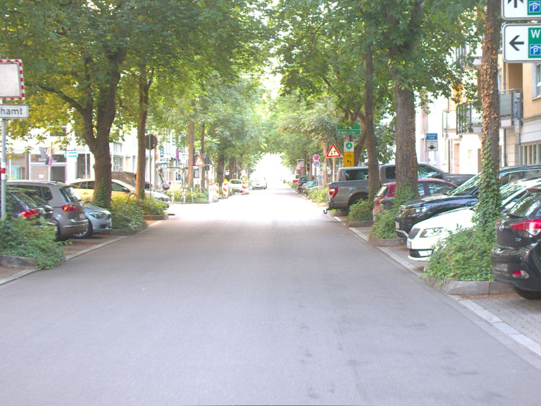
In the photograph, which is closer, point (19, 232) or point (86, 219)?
point (19, 232)

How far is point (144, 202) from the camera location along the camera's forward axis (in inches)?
1497

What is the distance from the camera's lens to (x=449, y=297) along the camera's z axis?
51.7ft

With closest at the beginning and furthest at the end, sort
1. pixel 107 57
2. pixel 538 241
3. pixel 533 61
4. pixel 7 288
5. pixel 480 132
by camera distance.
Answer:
1. pixel 538 241
2. pixel 533 61
3. pixel 7 288
4. pixel 107 57
5. pixel 480 132

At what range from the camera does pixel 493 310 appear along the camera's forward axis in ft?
45.6

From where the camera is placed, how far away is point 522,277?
43.3ft

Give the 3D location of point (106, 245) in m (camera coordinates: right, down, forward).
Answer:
(-3.96, 1.02, 27.93)

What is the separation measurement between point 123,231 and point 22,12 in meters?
9.59

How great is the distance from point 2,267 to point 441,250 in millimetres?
7751

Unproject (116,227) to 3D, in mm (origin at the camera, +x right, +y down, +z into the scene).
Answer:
(-4226, 676, 31706)

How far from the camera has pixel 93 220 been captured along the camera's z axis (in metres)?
29.5

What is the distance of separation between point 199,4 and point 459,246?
14.6m

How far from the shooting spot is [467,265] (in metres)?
15.8

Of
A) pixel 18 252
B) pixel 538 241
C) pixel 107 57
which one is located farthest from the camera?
pixel 107 57

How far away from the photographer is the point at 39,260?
2047 centimetres

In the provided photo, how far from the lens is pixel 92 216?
29.4 meters

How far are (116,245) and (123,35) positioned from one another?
17.3 feet

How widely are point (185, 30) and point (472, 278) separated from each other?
53.1 feet

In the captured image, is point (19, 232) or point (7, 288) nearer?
point (7, 288)

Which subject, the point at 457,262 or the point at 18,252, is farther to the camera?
the point at 18,252

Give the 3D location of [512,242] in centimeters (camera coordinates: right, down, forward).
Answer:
(289, 46, 1382)

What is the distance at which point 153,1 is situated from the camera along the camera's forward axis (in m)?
30.3

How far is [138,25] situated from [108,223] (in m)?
5.48
